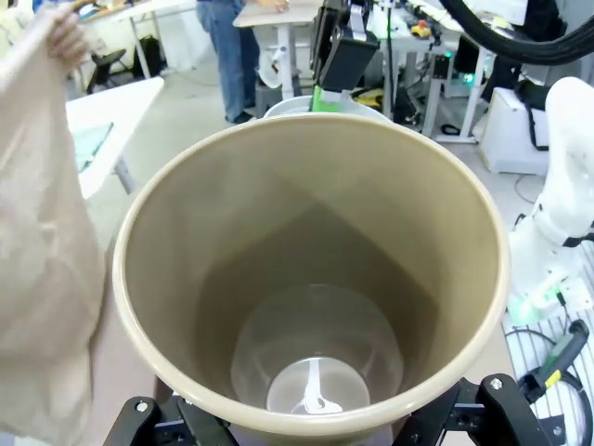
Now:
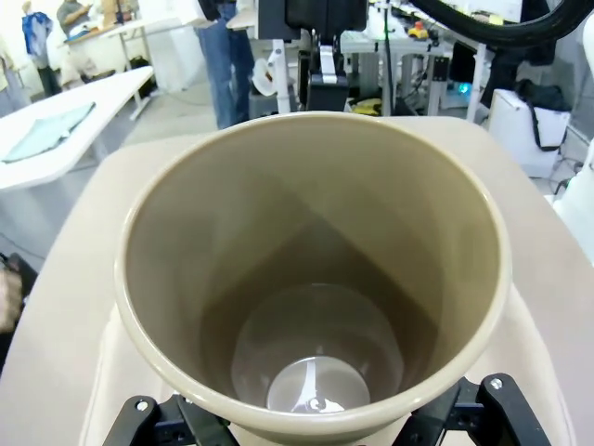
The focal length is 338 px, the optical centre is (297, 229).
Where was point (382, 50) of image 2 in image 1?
[385, 49]
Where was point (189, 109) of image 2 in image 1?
[199, 89]
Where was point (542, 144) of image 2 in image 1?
[538, 144]
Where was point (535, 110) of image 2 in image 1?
[533, 111]
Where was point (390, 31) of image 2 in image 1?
[392, 29]
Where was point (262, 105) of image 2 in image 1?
[267, 95]
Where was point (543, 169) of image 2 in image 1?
[537, 167]
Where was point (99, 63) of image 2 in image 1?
[109, 42]
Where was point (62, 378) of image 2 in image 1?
[122, 375]
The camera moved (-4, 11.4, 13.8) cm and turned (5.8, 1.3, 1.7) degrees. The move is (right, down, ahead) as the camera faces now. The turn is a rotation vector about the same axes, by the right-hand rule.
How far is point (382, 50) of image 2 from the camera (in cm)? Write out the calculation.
Match in image 1: (385, 49)
Lens distortion: too large to triangulate
Depth ~ 154.2 cm
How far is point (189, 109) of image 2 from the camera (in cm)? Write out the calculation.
Match in image 1: (199, 89)
Lens distortion: too large to triangulate
Depth ~ 275.5 cm
